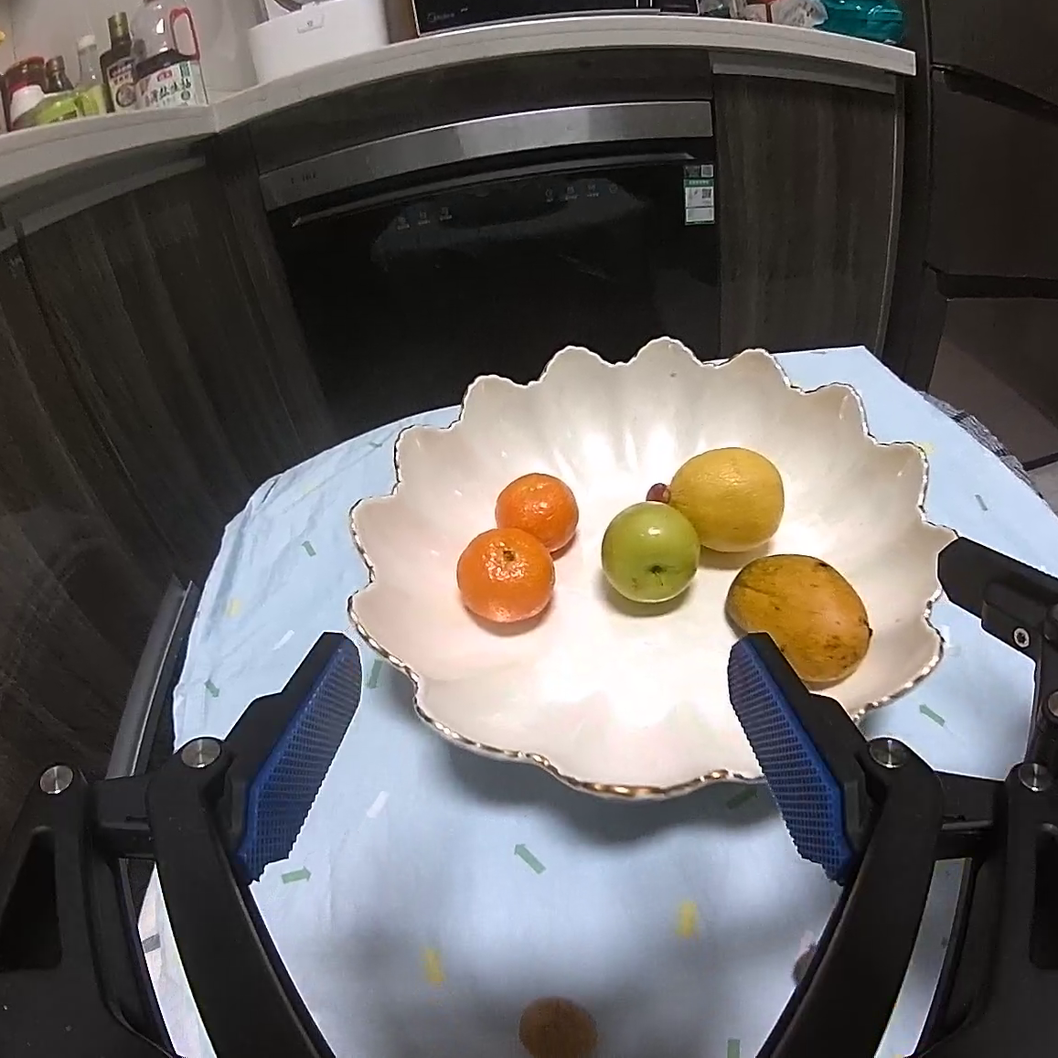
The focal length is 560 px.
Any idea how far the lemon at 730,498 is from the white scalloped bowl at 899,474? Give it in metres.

Roughly 0.095 m in a straight line.

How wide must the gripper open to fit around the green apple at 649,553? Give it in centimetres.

Approximately 4.7 cm.

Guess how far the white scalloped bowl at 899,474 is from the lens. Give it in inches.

The camera is 9.8 in from the white scalloped bowl at 899,474.

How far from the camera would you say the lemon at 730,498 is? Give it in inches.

Roughly 10.4 in from the viewpoint.

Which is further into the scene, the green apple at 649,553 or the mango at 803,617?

The green apple sits farther back.

